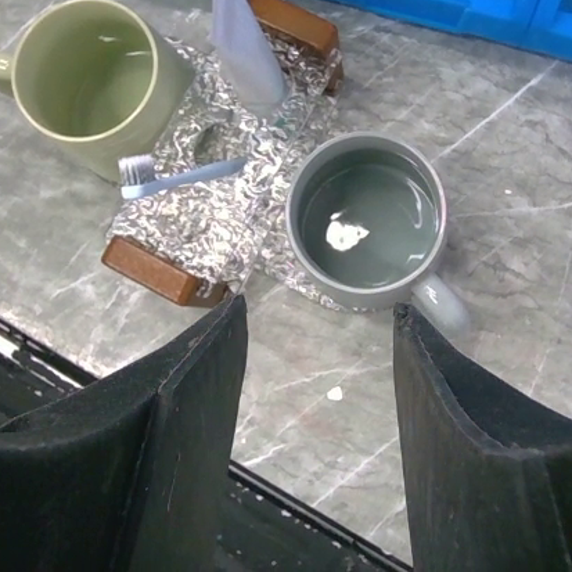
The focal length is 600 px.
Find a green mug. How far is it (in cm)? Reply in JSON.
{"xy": [94, 81], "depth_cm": 42.6}
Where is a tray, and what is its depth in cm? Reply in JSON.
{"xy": [212, 233], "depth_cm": 35.9}
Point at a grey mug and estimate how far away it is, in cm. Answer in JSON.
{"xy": [367, 219], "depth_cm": 41.5}
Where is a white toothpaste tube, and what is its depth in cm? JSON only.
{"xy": [243, 39], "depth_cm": 30.1}
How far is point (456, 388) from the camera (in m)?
0.090
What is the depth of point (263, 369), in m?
0.412
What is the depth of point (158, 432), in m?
0.078
